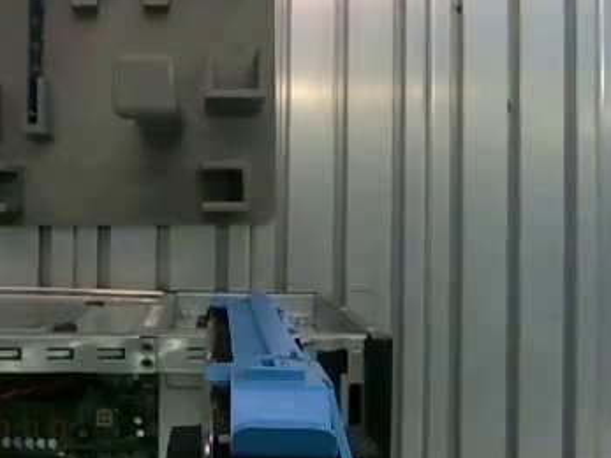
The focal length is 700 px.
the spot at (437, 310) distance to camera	493 mm
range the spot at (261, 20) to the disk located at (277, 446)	384 mm
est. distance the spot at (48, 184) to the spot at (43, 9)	116 mm
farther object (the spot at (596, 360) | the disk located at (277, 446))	the spot at (596, 360)
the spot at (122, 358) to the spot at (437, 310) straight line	259 mm
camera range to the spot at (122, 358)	296 mm
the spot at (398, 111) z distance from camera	489 mm
